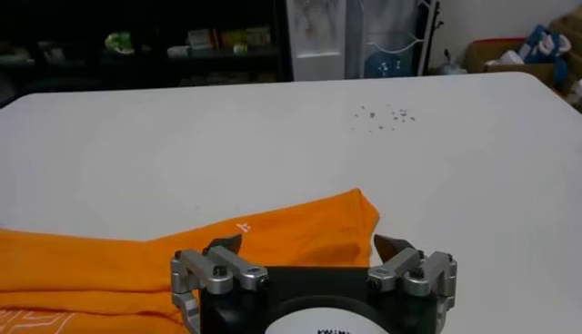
delta depth the spot at x=438, y=53 vs the spot at x=341, y=87?
Answer:
The depth gap between the spot at x=341, y=87 and the farther spot at x=438, y=53 is 51.9 in.
delta depth the spot at x=294, y=37 vs the spot at x=303, y=183?
Answer:
The depth gap between the spot at x=303, y=183 and the farther spot at x=294, y=37 is 46.1 in.
delta depth the spot at x=336, y=105 vs the spot at x=361, y=175?
Answer:
The depth gap between the spot at x=361, y=175 and the farther spot at x=336, y=105 is 6.1 in.
Work out how far the spot at x=55, y=248 is from the camera's viewpoint.
Answer:
The spot at x=55, y=248 appears at a camera distance of 14.7 in.
